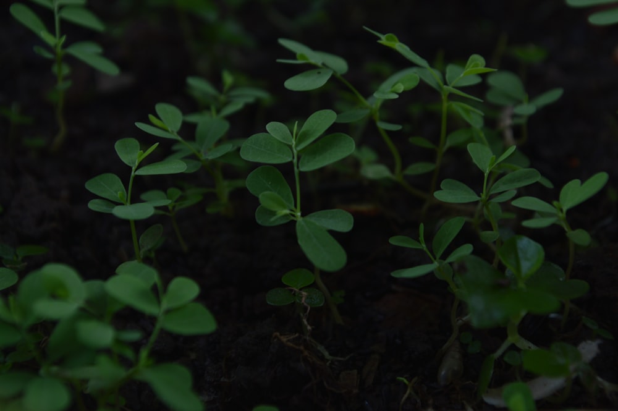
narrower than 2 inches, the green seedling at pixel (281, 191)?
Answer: Yes
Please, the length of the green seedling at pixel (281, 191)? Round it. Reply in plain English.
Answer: My estimate is 2 inches.
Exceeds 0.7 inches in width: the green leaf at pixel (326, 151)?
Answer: No
